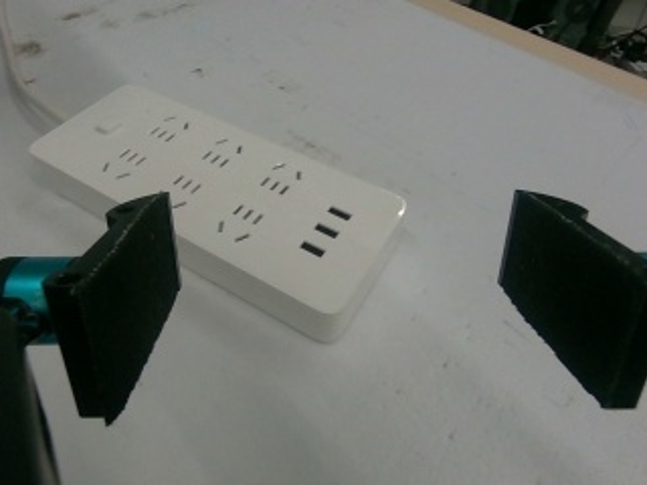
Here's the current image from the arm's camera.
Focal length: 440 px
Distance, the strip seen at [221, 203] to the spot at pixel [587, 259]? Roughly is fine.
19 centimeters

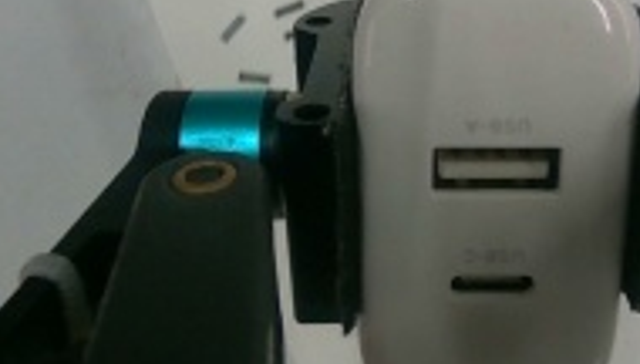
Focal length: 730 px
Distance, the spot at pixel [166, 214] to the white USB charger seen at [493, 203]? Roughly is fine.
4 centimeters

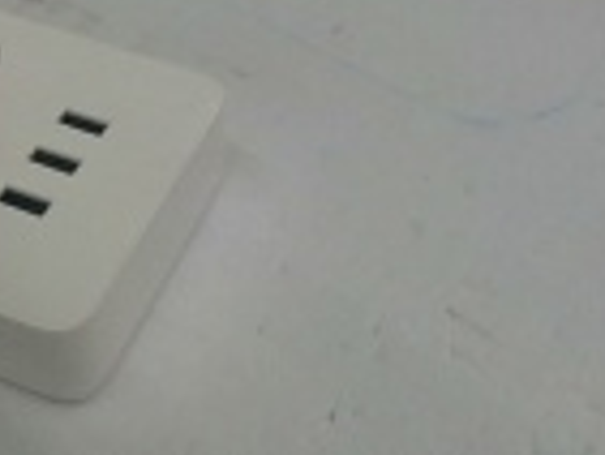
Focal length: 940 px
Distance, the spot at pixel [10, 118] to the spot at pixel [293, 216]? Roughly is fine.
8 centimeters

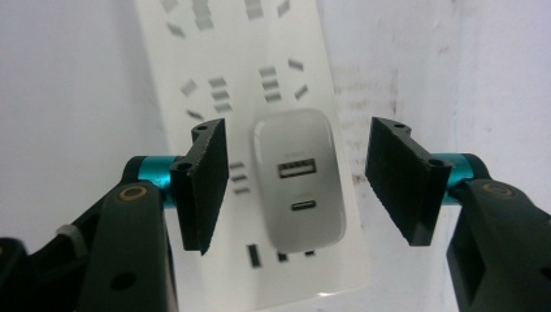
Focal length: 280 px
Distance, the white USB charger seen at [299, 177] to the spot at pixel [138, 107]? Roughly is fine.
10 centimeters

